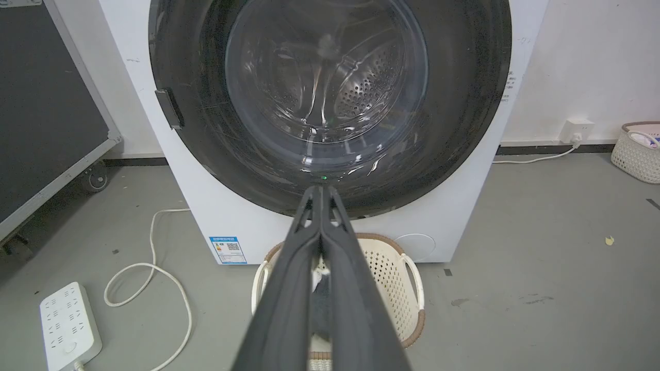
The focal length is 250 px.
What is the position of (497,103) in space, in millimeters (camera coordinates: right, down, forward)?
(235, -106, 336)

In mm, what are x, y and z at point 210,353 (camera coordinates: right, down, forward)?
(-246, 368, 519)

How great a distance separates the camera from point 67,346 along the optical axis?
51.2cm

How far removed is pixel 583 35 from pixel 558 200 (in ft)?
1.819

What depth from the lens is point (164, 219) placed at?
0.864 metres

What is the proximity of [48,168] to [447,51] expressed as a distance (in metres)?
1.169

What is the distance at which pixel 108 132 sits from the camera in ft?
3.324

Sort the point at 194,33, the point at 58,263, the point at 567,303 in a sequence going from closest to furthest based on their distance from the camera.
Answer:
the point at 194,33, the point at 567,303, the point at 58,263

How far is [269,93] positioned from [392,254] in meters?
0.406

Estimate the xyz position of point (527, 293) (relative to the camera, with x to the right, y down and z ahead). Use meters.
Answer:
(0.482, 0.273, 0.580)

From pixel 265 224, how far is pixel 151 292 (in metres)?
0.384

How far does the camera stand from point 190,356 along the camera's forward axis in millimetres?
516

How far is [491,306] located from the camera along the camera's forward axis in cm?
56.2

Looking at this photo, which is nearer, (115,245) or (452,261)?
(452,261)

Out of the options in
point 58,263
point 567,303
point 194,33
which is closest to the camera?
point 194,33

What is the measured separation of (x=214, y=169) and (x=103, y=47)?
86.5cm

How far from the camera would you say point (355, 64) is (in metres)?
0.388

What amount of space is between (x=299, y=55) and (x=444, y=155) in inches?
10.79

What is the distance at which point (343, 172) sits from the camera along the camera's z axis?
0.453 metres

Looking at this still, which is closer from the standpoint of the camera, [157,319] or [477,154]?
[477,154]

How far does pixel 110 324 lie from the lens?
1.900 feet

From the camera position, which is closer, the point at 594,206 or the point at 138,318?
the point at 138,318

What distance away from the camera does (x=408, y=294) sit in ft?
1.553
